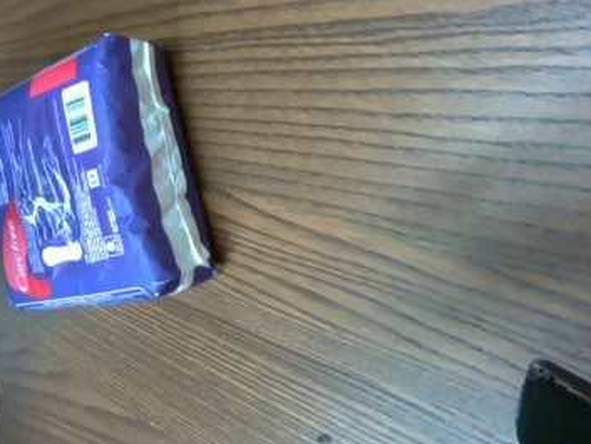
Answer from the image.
- how far is the barcode at (77, 92) in front of gripper along the direction its pointing
[centimetres] A rough figure will do.
= 19
- How far to go forward till I'm level with the glossy crinkled plastic packet at (87, 173)? [centimetres] A rough figure will do.
= 17
- Sideways distance, fingertips to the barcode at (77, 92)? [centimetres] A rough figure will do. Count right as positive.
= -9
- What left-right shift would put the TCP in line with the glossy crinkled plastic packet at (87, 173)? [centimetres] A rough figure will do. Positive means right.
= -8
